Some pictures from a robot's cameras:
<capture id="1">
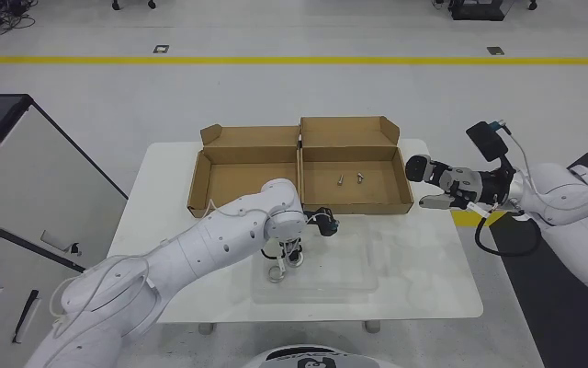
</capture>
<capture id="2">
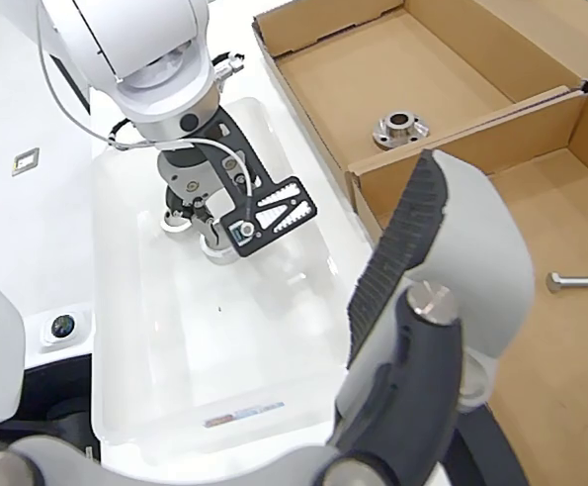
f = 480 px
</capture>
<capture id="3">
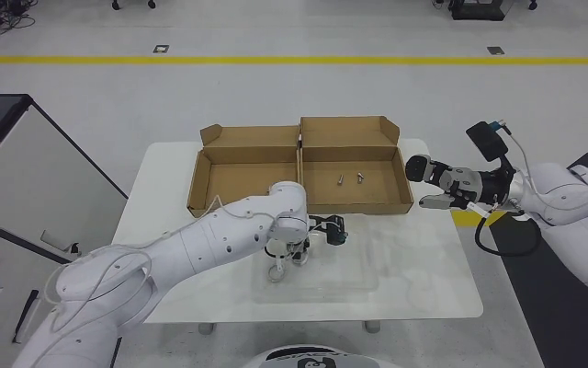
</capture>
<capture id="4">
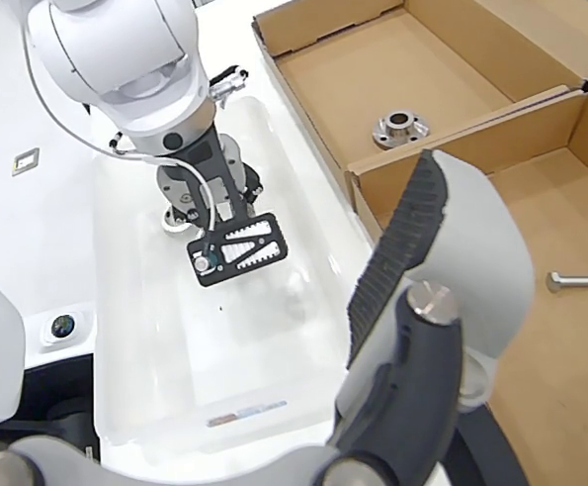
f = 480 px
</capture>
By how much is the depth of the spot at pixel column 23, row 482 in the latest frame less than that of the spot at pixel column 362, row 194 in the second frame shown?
0.400 m
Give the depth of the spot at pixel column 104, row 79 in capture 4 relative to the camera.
roughly 0.283 m
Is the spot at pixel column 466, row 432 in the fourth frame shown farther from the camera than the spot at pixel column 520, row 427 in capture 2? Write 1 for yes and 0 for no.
0
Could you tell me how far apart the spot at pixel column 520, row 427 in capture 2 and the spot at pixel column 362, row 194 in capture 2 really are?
roughly 0.208 m
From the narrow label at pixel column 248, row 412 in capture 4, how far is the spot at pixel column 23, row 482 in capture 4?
roughly 0.374 m
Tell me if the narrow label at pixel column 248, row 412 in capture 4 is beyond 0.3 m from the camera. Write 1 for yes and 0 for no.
1
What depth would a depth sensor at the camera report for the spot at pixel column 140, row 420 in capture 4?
roughly 0.423 m
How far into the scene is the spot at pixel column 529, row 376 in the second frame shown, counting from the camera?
roughly 0.395 m
